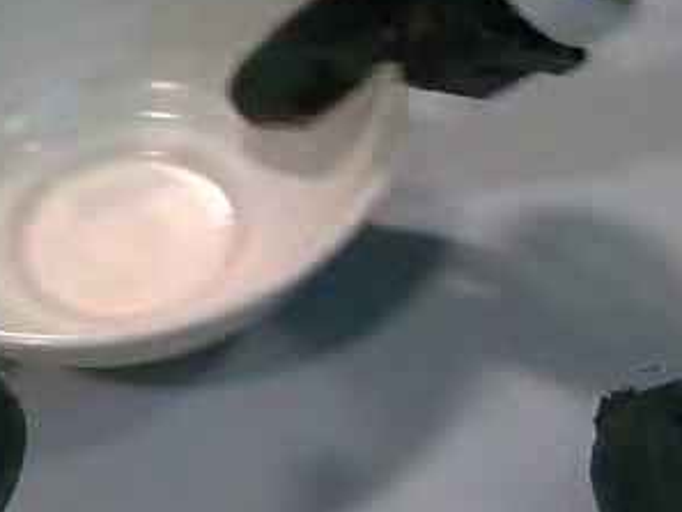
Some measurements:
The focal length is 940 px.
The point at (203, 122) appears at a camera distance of 13 in.
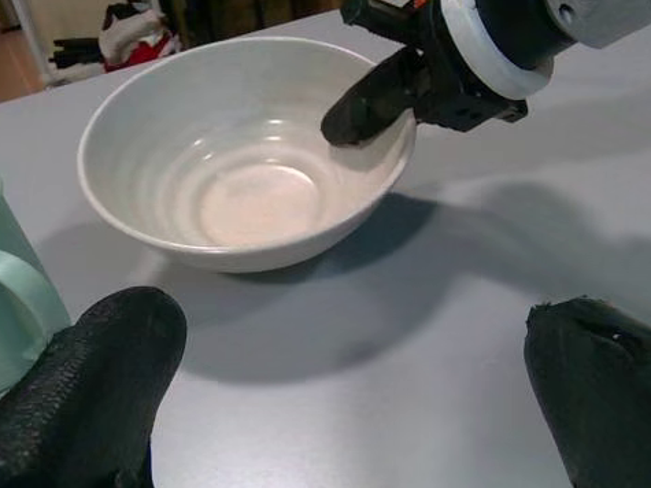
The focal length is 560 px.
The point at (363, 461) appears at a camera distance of 8 in.
